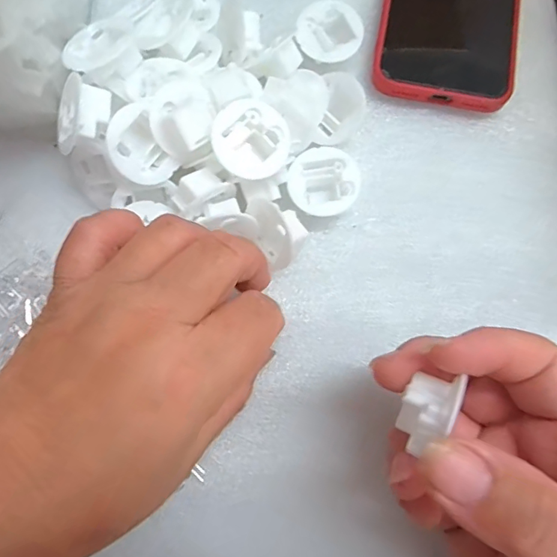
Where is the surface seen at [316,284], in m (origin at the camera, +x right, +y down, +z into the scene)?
(0.018, 0.003, 0.223)

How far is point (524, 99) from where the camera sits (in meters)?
0.241

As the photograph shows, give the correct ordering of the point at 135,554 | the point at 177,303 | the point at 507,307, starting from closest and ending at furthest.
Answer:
1. the point at 177,303
2. the point at 135,554
3. the point at 507,307

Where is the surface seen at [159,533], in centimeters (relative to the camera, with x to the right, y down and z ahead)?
(-5.0, 10.9, 20.1)

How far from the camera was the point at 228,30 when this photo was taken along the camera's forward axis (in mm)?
232

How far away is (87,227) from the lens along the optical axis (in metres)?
0.168

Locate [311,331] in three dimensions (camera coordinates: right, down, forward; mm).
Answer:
(15, 24, 218)

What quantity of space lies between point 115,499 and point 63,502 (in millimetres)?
15

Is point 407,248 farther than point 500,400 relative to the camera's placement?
Yes

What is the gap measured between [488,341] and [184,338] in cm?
9.6

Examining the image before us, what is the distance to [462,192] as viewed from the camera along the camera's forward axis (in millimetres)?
233

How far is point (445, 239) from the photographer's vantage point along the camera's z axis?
0.228 metres

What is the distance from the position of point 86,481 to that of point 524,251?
0.682 feet

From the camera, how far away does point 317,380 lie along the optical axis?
0.214 m

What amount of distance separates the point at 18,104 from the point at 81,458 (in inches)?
5.85

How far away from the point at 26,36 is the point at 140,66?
0.046 m

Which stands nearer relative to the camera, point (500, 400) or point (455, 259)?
point (500, 400)

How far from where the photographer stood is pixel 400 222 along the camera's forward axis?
0.753 feet

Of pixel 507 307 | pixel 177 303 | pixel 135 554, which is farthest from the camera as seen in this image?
pixel 507 307

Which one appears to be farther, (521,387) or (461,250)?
(461,250)

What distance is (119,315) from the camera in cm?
14.9

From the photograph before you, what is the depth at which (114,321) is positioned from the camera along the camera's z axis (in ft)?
0.487

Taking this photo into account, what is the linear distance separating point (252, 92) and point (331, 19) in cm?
6.5
